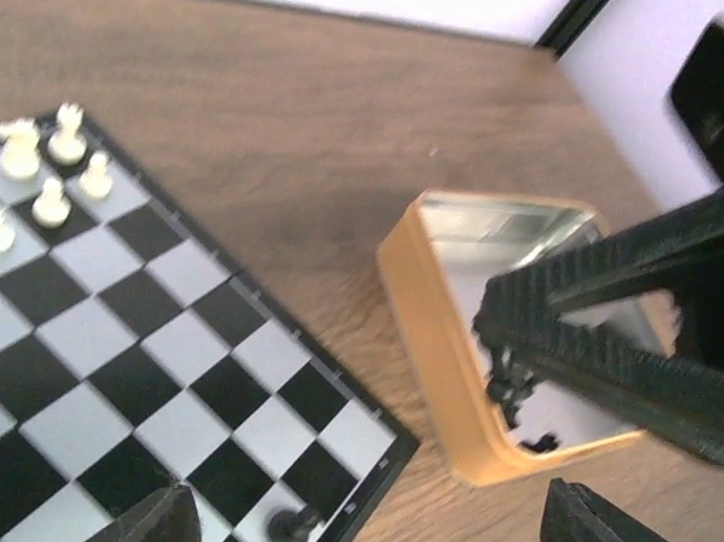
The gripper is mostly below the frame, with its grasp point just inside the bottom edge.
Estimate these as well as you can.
How far sideways, vertically and forward or back is the small black pawn near 292,528 from the tool tip (cm)? A rough figure will do. Answer: Left by 3 cm, down by 11 cm, forward by 11 cm.
how far forward must the claw go to be level with the board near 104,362
(in cm) A rough figure will do. Answer: 15 cm.
How far do I shift left or right to line up with the board (cm)? A rough figure will do. Answer: Left by 12 cm.
